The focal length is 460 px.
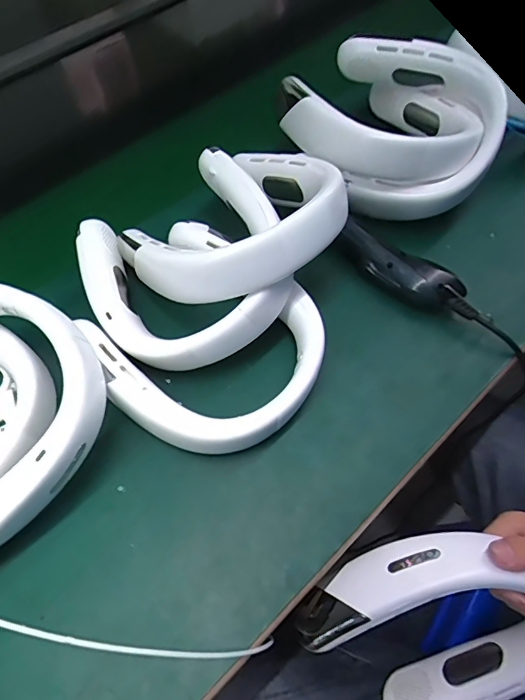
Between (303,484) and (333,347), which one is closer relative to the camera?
(303,484)

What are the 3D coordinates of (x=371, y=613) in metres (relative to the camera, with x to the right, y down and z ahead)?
(0.085, 0.207, 0.361)

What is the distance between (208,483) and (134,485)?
0.203ft

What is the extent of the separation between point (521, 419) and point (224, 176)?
1.675 ft

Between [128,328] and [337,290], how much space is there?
8.50 inches

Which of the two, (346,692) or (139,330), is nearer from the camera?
(139,330)

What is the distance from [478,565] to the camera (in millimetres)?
344

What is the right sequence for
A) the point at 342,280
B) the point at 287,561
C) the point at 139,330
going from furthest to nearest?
1. the point at 342,280
2. the point at 139,330
3. the point at 287,561

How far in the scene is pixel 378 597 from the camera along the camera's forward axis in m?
0.362

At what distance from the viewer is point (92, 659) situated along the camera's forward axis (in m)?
0.323

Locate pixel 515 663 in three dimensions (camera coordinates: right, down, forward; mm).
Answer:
(225, 279, 409)

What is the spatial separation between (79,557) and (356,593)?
0.221 m

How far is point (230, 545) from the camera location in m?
0.355

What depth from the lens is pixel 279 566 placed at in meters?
0.349

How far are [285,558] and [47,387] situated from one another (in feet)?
0.779

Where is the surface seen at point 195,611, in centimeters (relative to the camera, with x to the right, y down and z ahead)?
(-4.9, 19.2, 33.7)

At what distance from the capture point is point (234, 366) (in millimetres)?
433

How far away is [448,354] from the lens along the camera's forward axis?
441 mm

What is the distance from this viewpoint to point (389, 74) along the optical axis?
1.683ft

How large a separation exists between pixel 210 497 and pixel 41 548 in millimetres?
134

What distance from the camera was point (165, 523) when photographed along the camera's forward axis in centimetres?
36.6

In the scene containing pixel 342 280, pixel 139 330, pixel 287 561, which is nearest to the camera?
pixel 287 561

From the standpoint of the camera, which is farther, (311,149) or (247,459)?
(311,149)
